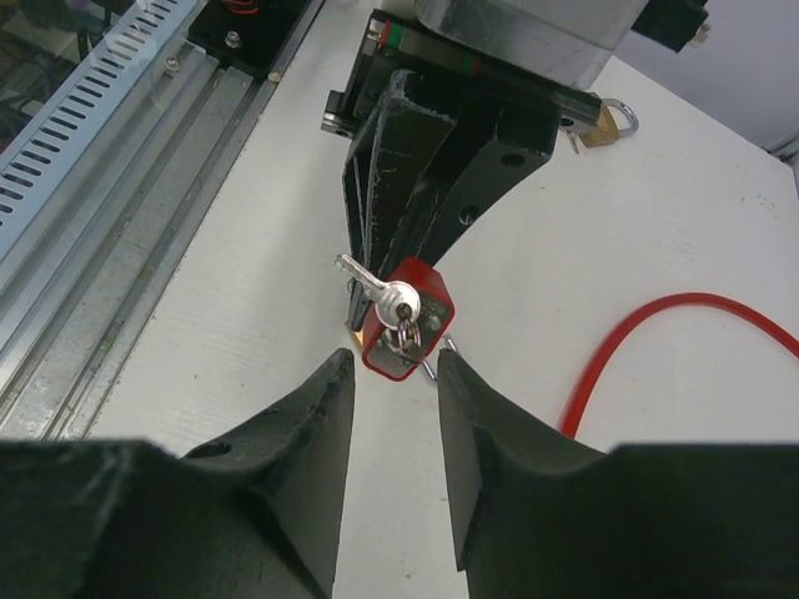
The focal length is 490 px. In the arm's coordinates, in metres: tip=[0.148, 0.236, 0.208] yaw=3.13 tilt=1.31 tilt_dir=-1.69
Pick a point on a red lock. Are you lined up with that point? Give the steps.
Red lock: pixel (437, 312)
Spot straight below the gripper: (384, 369)
Offset right in the image ≈ 0.012 m
Offset up in the image ≈ 0.015 m
Image right, in the arm's axes = (cos(yaw), sin(yaw)) = (cos(3.13), sin(3.13)) = (-1.000, 0.012)
Image up, in the arm's axes = (-sin(yaw), cos(yaw)) = (-0.012, -1.000)
Move = offset right × image right + offset up × image up = 0.012 × (-1.000, 0.012) + 0.015 × (-0.012, -1.000) = (-0.012, -0.015) m
Target = tip + move = (0.148, 0.236) + (-0.012, -0.015) = (0.136, 0.221) m
Distance to move = √((-0.012)² + (-0.015)²) = 0.019 m
Lined up (within 0.02 m)? 0.019 < 0.02, so yes
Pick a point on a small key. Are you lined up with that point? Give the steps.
Small key: pixel (397, 302)
Spot straight below the gripper: (384, 369)
Offset right in the image ≈ -0.002 m
Offset up in the image ≈ 0.016 m
Image right, in the arm's axes = (cos(yaw), sin(yaw)) = (cos(3.13), sin(3.13)) = (-1.000, 0.012)
Image up, in the arm's axes = (-sin(yaw), cos(yaw)) = (-0.012, -1.000)
Move = offset right × image right + offset up × image up = -0.002 × (-1.000, 0.012) + 0.016 × (-0.012, -1.000) = (0.002, -0.016) m
Target = tip + move = (0.148, 0.236) + (0.002, -0.016) = (0.150, 0.220) m
Distance to move = √(0.002² + (-0.016)²) = 0.016 m
Lined up (within 0.02 m)? 0.016 < 0.02, so yes
